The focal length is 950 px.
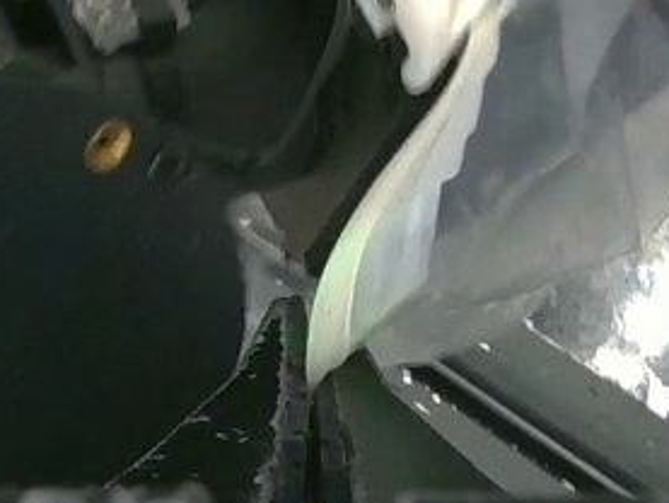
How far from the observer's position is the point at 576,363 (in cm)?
34.2

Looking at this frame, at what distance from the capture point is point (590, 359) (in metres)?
0.339

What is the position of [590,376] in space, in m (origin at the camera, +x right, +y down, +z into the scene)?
(0.091, 0.044, 0.341)

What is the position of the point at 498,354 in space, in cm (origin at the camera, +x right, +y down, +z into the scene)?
(6.1, 3.8, 35.5)

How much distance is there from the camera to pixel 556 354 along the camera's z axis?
1.131 feet

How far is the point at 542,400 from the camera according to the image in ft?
1.155

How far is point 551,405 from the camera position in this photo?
35.1 cm

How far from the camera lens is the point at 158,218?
4.14 inches

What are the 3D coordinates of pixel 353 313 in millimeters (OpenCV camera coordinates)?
(2, 8, 119)

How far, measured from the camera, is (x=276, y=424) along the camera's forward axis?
96 mm

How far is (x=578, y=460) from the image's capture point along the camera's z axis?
0.352m

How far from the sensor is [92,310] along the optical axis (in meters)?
0.103

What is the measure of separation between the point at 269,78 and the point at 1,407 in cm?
8.7
